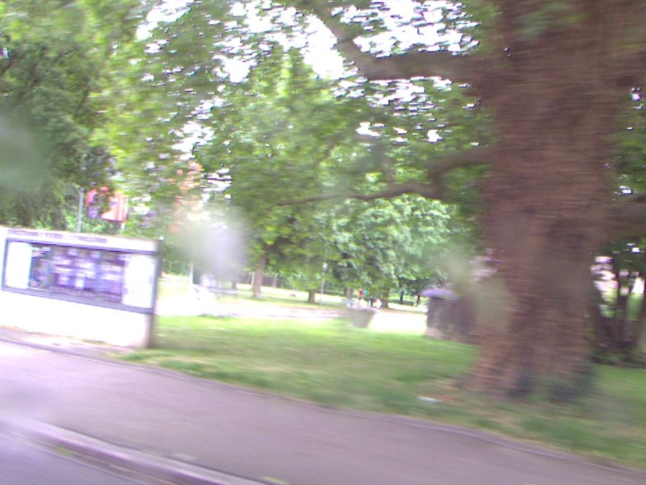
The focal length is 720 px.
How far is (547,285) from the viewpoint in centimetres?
901

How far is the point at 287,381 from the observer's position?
974 centimetres

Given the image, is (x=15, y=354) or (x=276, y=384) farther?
(x=15, y=354)

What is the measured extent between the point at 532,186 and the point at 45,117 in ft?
63.6

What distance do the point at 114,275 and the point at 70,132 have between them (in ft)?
40.9

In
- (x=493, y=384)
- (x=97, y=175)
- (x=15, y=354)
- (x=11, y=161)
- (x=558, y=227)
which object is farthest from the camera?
(x=97, y=175)

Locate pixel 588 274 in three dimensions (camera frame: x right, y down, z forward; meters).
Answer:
(3.43, 0.38, 9.12)

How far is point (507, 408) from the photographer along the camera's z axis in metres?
8.36

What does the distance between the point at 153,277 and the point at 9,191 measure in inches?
655

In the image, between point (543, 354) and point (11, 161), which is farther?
point (11, 161)

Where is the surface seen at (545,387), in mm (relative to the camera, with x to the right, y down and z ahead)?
(2855, 1769, 8963)

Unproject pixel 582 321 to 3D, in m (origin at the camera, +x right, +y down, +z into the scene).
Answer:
(3.37, 0.98, 9.10)

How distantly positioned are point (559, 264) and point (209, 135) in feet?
37.6

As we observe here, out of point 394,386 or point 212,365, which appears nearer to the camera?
point 394,386

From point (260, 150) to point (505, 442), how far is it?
49.5 feet

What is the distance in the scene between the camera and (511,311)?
8.73 m

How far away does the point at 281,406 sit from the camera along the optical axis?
28.5 ft

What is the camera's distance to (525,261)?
8.20 metres

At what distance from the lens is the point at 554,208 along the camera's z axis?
25.8ft

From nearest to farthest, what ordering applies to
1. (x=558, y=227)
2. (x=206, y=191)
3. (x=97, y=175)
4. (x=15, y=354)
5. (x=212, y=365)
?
(x=558, y=227) < (x=212, y=365) < (x=15, y=354) < (x=206, y=191) < (x=97, y=175)

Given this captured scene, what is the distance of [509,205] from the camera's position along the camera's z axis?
8.48 meters

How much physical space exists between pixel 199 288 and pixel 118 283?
19095 millimetres

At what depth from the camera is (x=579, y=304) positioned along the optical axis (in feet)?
29.7
